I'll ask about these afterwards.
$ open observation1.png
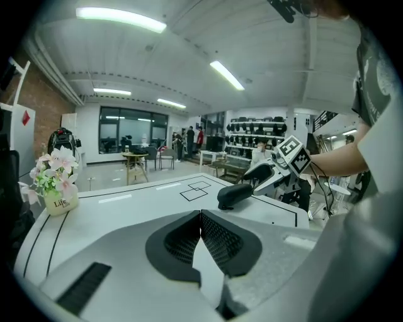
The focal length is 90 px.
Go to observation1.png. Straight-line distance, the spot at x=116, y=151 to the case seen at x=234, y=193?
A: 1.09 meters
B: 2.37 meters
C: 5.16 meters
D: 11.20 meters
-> C
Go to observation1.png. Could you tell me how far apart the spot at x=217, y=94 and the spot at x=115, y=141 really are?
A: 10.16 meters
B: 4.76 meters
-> B
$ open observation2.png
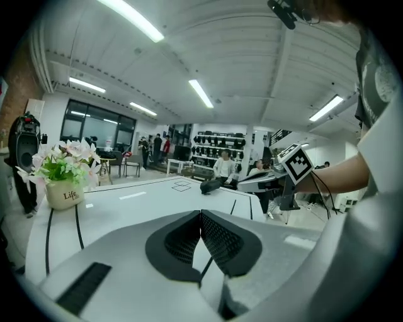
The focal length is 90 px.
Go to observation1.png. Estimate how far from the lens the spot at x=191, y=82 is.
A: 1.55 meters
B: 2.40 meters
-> B
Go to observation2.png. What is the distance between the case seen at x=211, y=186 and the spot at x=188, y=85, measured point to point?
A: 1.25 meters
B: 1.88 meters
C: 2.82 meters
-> C
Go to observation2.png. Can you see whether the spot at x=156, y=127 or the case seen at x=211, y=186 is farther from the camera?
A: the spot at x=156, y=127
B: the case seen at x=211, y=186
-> A
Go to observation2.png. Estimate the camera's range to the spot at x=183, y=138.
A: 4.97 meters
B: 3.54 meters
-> A
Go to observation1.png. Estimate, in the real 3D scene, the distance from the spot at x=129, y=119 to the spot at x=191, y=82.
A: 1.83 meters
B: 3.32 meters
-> B
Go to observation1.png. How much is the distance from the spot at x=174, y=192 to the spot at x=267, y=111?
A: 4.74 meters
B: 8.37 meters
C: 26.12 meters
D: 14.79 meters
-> A
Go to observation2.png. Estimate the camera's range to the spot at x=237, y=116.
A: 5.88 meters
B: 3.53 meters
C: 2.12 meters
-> B
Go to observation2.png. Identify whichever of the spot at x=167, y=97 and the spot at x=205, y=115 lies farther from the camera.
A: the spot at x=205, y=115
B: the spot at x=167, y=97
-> A
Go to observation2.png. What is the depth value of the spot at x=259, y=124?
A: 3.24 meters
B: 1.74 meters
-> A
